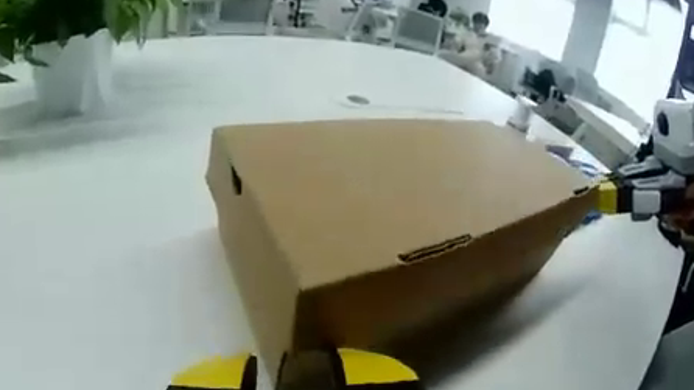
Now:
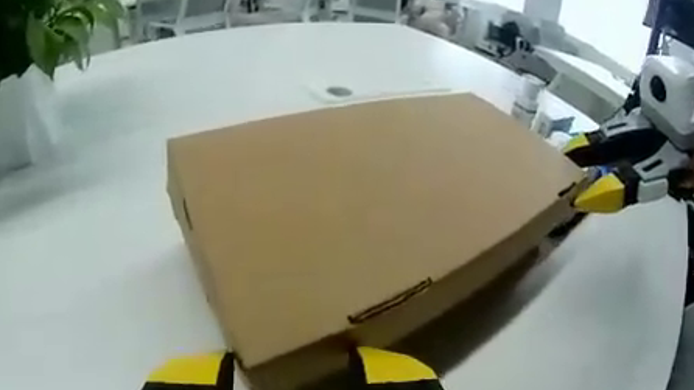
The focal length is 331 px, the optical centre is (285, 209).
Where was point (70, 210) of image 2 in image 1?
[113, 151]
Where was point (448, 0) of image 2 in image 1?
[488, 41]
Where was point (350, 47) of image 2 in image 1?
[379, 67]
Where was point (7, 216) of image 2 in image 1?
[54, 149]
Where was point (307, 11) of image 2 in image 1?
[350, 33]
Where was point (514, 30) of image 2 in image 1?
[549, 78]
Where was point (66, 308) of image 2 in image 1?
[96, 216]
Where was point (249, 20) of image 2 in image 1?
[294, 33]
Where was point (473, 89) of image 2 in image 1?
[485, 116]
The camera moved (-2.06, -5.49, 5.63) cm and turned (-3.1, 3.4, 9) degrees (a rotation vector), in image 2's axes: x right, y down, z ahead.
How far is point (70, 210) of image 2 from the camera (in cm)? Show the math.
Same point in image 1: (113, 151)
Lens distortion: too large to triangulate
Depth by eye ≈ 28.1 cm
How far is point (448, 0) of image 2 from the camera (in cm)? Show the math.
Same point in image 1: (488, 41)
Lens distortion: too large to triangulate
Depth by eye ≈ 295.6 cm
